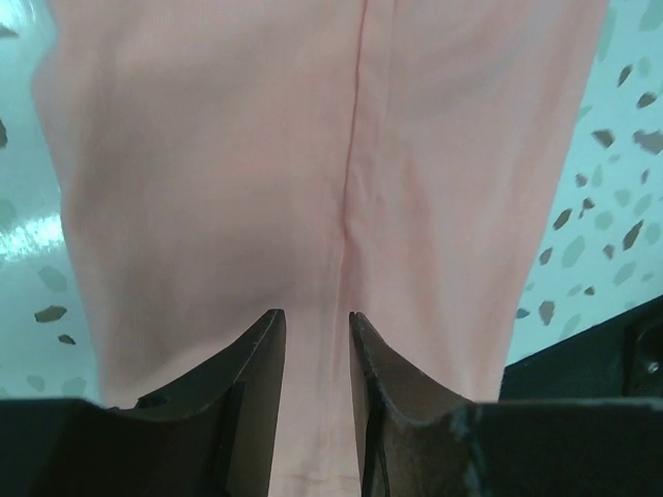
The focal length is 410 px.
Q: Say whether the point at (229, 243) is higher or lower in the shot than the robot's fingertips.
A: Higher.
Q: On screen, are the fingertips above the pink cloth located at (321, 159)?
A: No.
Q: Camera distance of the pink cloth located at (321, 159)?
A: Roughly 163 mm.
